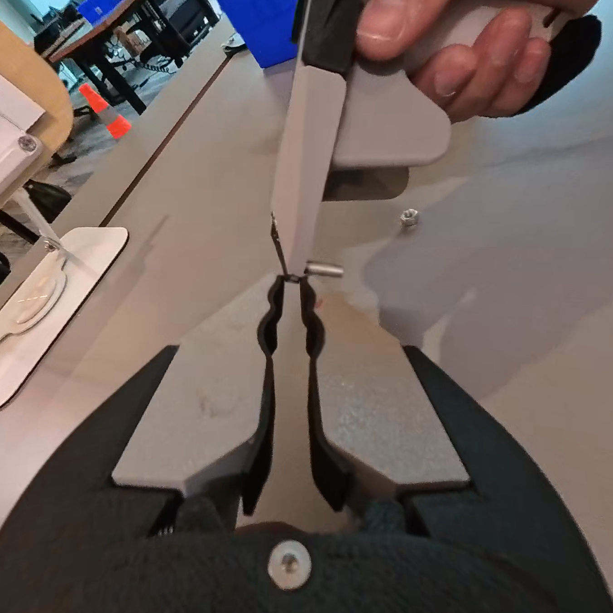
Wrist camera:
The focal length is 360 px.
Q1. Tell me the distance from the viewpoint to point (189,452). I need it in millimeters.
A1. 68 millimeters or so.

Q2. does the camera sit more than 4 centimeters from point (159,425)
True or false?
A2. true

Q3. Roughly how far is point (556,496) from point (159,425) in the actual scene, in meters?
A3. Somewhere around 0.073 meters.

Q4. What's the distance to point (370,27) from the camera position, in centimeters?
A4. Approximately 11.5 centimeters.

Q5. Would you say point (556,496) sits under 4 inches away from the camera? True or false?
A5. true

